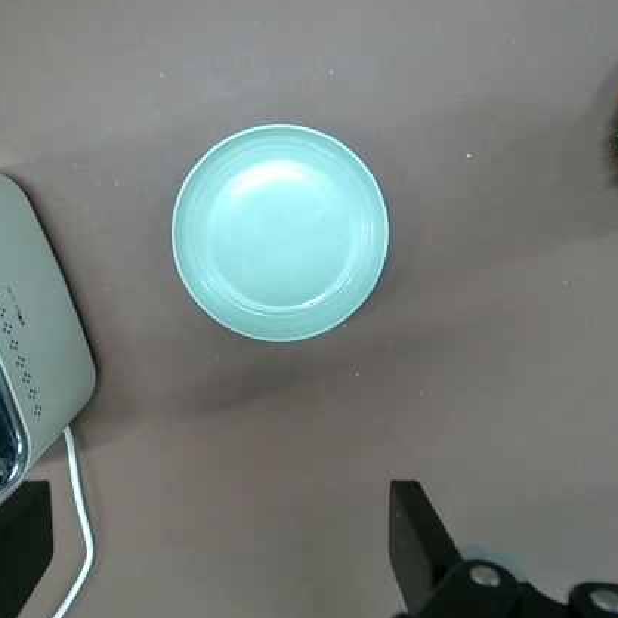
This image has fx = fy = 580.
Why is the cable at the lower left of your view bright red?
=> The cable at the lower left is white, not red.
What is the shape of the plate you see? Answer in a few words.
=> Round, like a circle
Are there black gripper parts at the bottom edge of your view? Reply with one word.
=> Yes
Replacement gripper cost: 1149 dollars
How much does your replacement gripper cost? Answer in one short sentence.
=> The replacement gripper costs 1149 dollars.
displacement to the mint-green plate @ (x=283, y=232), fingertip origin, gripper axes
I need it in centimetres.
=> Travel 3.2 centimetres right, 6.9 centimetres up and 38.7 centimetres forward.
